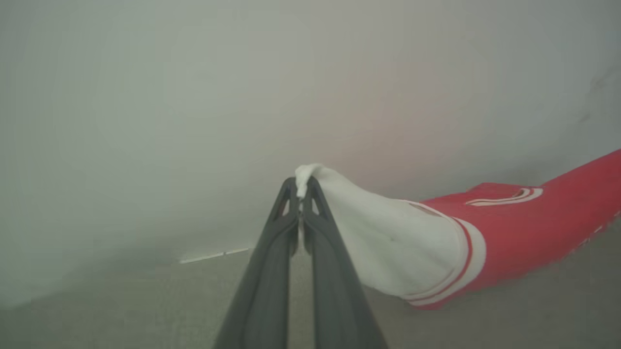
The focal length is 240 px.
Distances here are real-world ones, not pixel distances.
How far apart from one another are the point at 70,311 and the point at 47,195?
0.20m

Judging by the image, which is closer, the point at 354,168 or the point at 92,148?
the point at 92,148

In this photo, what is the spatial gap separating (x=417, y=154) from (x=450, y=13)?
0.744 ft

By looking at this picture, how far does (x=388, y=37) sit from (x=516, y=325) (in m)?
0.35

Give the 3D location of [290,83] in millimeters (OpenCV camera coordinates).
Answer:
(-26, -118, 332)

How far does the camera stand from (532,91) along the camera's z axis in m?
0.41

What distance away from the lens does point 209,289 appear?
9.08 inches

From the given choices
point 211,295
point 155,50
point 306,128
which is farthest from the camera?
point 306,128

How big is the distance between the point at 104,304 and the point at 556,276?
1.467 feet

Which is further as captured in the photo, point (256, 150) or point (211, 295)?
point (256, 150)

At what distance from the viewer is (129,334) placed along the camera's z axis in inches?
7.54

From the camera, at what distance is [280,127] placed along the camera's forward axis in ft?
1.19

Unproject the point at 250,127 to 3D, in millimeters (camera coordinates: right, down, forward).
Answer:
(-89, -60, 355)

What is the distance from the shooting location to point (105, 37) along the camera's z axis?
0.850 ft

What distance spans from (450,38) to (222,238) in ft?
1.60

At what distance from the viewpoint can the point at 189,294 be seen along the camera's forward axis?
0.23m

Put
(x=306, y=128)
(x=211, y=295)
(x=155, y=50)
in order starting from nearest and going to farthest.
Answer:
1. (x=211, y=295)
2. (x=155, y=50)
3. (x=306, y=128)

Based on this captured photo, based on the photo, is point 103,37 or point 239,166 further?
point 239,166

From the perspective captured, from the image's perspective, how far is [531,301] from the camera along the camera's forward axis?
0.20 meters

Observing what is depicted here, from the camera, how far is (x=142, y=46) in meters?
0.28

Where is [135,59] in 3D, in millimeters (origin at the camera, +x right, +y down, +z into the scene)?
(-213, -132, 281)

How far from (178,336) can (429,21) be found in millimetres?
463

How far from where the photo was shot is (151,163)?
343mm
